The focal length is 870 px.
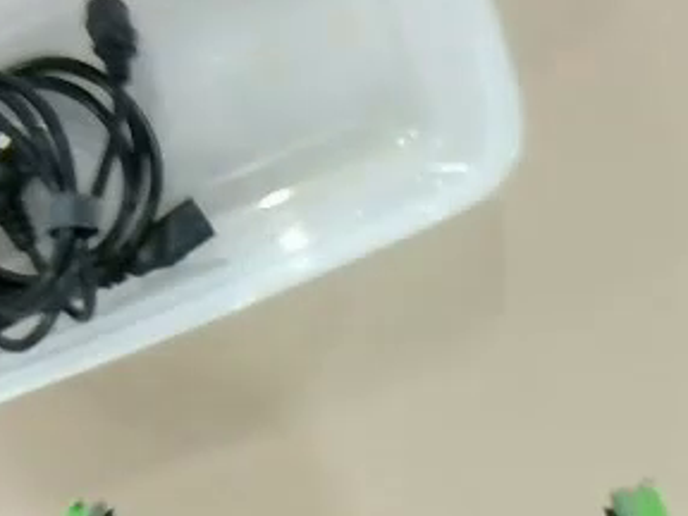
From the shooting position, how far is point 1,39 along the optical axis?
42.0 centimetres

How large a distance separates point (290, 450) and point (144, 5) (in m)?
0.257

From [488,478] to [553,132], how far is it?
208 mm

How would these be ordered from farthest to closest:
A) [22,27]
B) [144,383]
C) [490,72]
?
1. [144,383]
2. [22,27]
3. [490,72]

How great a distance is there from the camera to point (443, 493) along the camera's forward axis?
50.1cm

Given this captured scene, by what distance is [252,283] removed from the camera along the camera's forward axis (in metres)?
0.363

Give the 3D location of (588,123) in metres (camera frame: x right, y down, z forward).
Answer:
(0.140, -0.078, 0.481)

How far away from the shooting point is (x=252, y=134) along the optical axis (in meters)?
0.450

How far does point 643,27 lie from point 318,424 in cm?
29.8

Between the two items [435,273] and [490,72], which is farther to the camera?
[435,273]

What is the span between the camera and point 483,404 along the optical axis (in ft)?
1.629

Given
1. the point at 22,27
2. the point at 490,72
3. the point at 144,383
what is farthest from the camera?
the point at 144,383

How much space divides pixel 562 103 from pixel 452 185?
144mm

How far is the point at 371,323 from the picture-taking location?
1.581ft

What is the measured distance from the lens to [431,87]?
0.434m

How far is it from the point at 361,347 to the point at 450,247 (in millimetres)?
75

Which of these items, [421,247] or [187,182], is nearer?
[187,182]

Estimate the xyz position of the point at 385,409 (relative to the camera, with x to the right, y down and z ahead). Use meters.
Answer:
(0.024, 0.086, 0.490)

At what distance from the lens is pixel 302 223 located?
0.451 meters

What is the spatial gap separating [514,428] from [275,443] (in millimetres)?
141

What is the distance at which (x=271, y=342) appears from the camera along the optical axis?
18.74 inches

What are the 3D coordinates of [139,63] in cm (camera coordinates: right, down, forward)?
(-10.6, -10.2, 43.6)

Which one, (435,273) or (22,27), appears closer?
(22,27)
